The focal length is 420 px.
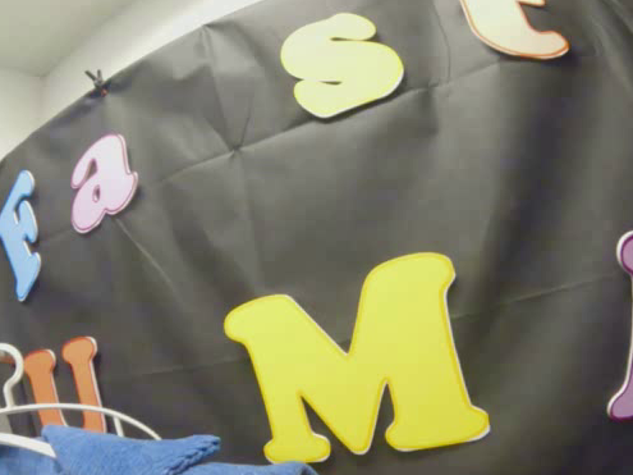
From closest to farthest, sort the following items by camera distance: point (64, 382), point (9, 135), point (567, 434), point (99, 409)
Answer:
point (567, 434) < point (99, 409) < point (64, 382) < point (9, 135)

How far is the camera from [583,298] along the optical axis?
0.47 m

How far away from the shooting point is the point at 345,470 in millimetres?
523

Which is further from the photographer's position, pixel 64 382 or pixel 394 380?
pixel 64 382

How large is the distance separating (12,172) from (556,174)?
1.32 m

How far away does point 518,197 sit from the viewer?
0.54 m

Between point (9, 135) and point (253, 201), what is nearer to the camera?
point (253, 201)

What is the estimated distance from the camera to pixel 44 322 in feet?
2.66

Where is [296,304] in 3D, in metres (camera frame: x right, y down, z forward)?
(-0.031, 0.114, 0.608)

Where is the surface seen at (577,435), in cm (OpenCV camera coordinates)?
(38.6, 28.7, 42.8)

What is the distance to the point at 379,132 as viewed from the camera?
0.65m

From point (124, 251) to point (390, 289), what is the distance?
528 mm

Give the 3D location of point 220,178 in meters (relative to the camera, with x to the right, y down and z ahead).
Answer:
(-0.172, -0.127, 0.731)

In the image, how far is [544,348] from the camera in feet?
1.56

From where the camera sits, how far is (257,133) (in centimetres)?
72.9

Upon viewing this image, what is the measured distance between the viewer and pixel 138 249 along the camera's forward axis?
2.432ft

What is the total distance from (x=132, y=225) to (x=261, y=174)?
293 millimetres

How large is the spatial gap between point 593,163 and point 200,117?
715 mm

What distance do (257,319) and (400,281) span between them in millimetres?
234

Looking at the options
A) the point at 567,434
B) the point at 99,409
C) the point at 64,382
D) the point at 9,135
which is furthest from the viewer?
the point at 9,135

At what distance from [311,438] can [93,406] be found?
489 millimetres

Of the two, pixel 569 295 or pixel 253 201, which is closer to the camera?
pixel 569 295

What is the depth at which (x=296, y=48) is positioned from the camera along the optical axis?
29.28 inches
